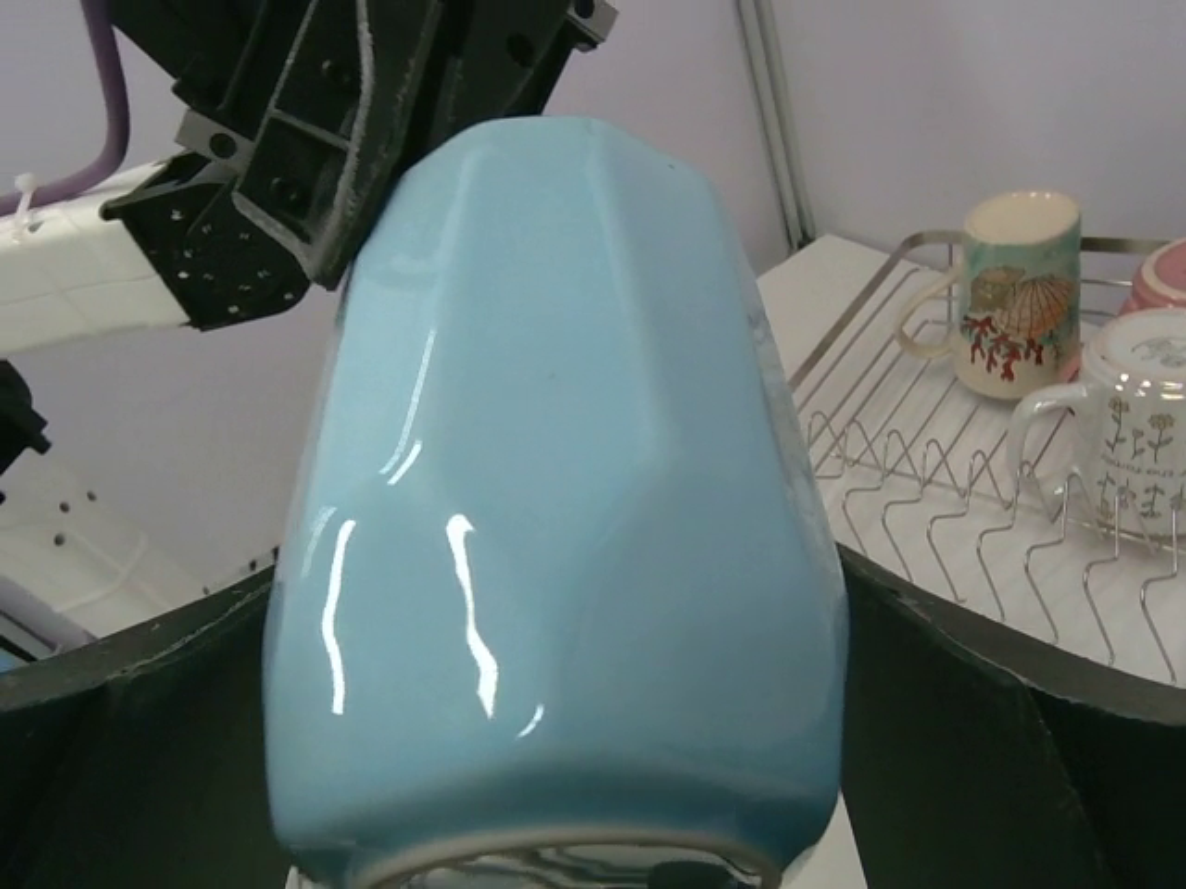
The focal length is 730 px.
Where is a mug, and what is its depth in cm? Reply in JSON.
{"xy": [1010, 338], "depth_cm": 55.3}
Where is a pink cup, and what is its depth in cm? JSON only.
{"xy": [1159, 286], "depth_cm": 45.8}
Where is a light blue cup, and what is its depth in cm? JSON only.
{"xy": [558, 619], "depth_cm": 6.5}
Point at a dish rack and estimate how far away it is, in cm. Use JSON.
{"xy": [920, 489], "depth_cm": 58.0}
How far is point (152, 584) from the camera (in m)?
0.455
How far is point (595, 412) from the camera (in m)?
0.079
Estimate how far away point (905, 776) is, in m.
0.099
